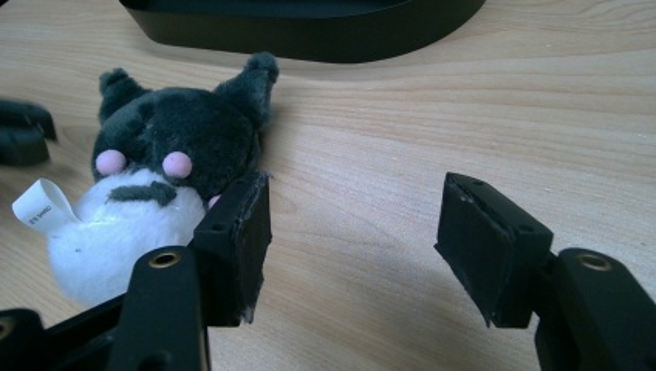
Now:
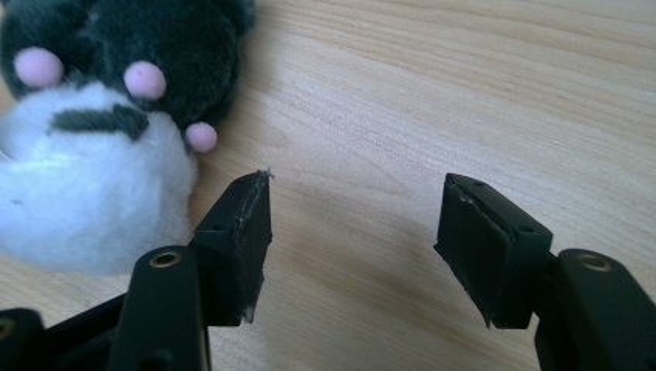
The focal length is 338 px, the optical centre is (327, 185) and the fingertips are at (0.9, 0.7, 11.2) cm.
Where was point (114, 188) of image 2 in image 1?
[142, 239]
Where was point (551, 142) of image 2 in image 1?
[542, 190]
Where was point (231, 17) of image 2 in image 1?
[249, 116]
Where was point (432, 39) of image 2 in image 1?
[420, 114]
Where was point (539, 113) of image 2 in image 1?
[526, 164]
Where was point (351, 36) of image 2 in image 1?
[351, 120]
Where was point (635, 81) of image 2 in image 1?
[624, 125]
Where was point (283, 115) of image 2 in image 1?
[294, 187]
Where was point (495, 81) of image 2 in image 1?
[480, 141]
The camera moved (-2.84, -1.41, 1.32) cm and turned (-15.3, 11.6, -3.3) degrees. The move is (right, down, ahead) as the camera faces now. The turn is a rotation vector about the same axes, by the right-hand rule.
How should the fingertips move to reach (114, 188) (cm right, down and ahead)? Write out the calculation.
Match in image 1: (142, 239)
Lens distortion: small
Without the rotation = (142, 239) rotated by (15.3, -11.6, 3.3) degrees = (40, 135)
Shift in x = 40 − 114 = -74 px
Pixels from centre = 40 − 327 = -287 px
Depth = (focal length × move right − pixels from centre × move ahead) / shift = (338 × (-2.84) − (-287) × 1.32) / (-74) = (-959.92 − (-378.84)) / (-74) = -581.08 / (-74) = 7.9 cm
Right of the camera = (x − centre x) × depth / focal length = (114 − 327) × 7.9 / 338 = -5.0 cm
Down from the camera = (y − centre y) × depth / focal length = (188 − 185) × 7.9 / 338 = 0.1 cm
From the fingertips = (right, down, depth) − fingertips = (-5.0, 0.1, 7.9) − (0.9, 0.7, 11.2) = (-5.9, -0.6, -3.3) cm
If I closed now, would that point be between the fingertips? no
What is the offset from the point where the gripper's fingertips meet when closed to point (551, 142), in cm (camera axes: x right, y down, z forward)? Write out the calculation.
Match in image 1: (542, 190)
Lens distortion: small
Without the rotation = (542, 190) rotated by (15.3, -11.6, 3.3) degrees = (462, 112)
Shift in x = 462 − 551 = -89 px
Pixels from centre = 462 − 327 = 135 px
Depth = (focal length × move right − pixels from centre × move ahead) / shift = (338 × (-2.84) − 135 × 1.32) / (-89) = (-959.92 − 178.2) / (-89) = -1138.12 / (-89) = 12.8 cm
Right of the camera = (x − centre x) × depth / focal length = (551 − 327) × 12.8 / 338 = 8.5 cm
Down from the camera = (y − centre y) × depth / focal length = (142 − 185) × 12.8 / 338 = -1.6 cm
From the fingertips = (right, down, depth) − fingertips = (8.5, -1.6, 12.8) − (0.9, 0.7, 11.2) = (7.6, -2.3, 1.6) cm
If I closed now, would that point be between the fingertips? no
